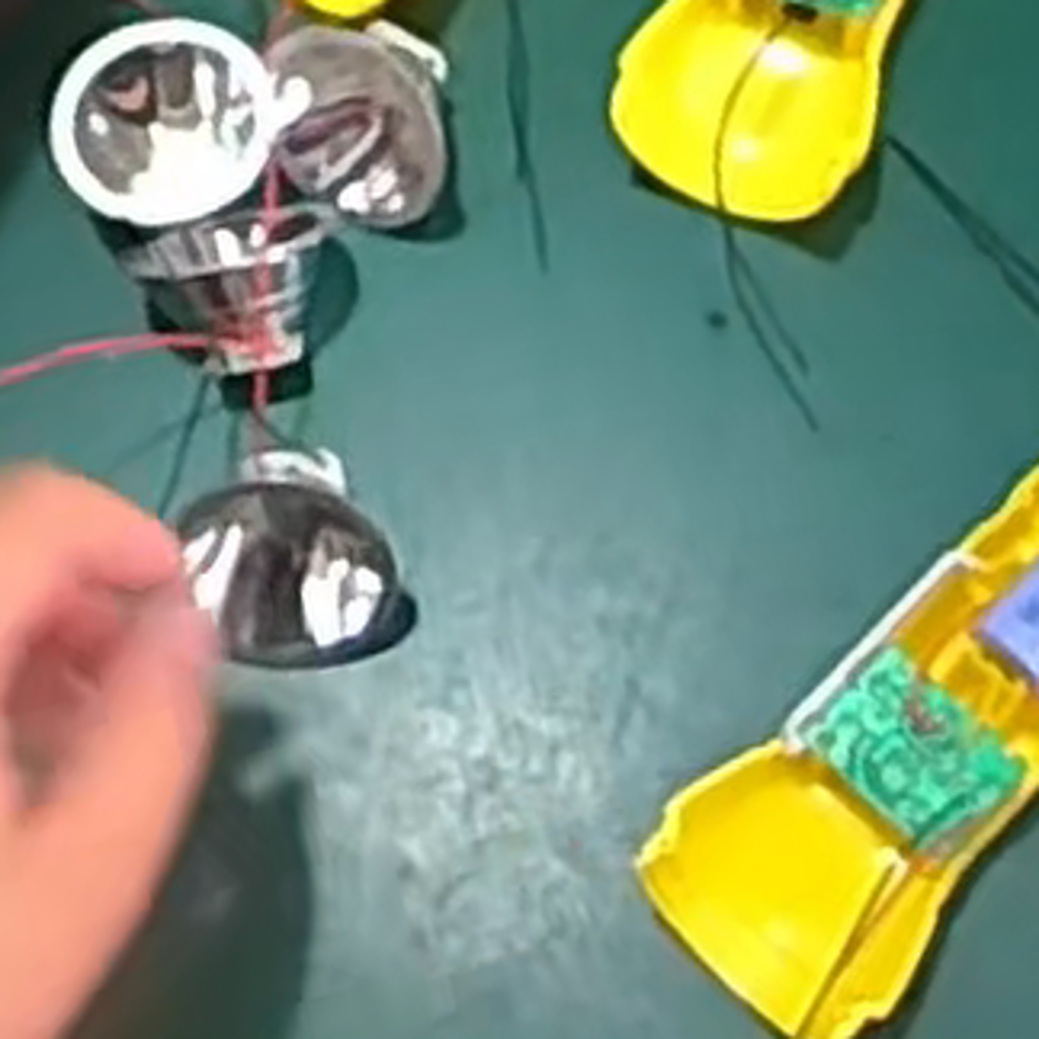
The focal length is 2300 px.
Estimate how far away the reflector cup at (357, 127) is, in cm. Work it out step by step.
Opposite edges: (378, 21), (378, 232)
True span ≈ 4.5 cm
Span in pixels = 232 - 21 = 211 px
Distance = focal length · true span / span in pixels = 2300 · 4.5 / 211 = 49.1 cm
